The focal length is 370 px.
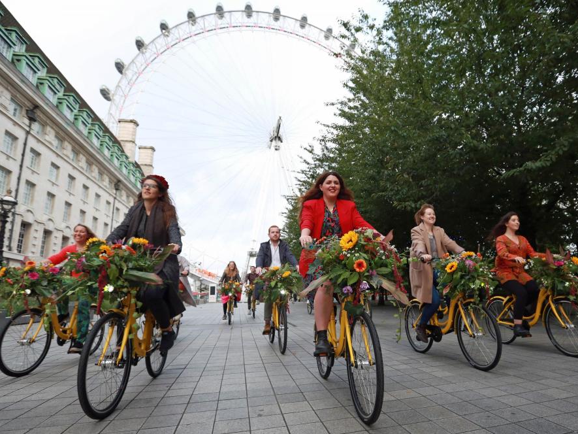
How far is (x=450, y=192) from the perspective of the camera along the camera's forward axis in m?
11.9

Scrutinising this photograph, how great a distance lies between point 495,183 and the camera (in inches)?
474

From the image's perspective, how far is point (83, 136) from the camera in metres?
36.2

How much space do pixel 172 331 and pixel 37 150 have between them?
31.9 meters

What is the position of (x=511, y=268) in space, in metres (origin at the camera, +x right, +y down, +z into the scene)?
(3.42, 0.80, 5.73)

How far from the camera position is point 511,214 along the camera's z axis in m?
5.91

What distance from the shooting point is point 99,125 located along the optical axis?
4058 cm

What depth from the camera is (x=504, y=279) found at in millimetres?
5696

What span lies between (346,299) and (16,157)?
3109cm

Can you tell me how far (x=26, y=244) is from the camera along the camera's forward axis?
2838 centimetres

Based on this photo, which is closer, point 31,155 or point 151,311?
point 151,311

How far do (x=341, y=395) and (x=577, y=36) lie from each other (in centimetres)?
776

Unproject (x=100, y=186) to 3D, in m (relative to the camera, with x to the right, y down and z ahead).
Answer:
(-20.89, -3.35, 41.55)

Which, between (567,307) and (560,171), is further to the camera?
(560,171)

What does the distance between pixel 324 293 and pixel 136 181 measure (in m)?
55.8

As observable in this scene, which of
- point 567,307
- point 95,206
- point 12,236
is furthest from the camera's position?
point 95,206

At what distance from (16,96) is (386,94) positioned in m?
27.5

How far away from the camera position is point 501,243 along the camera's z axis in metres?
5.73

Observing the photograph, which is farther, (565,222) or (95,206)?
(95,206)

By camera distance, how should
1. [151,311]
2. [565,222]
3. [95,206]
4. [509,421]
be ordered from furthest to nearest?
[95,206], [565,222], [151,311], [509,421]

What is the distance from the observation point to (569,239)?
17.1m

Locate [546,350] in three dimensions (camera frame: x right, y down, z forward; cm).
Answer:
(393, 203, 568)

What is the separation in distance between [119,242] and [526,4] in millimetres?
8956
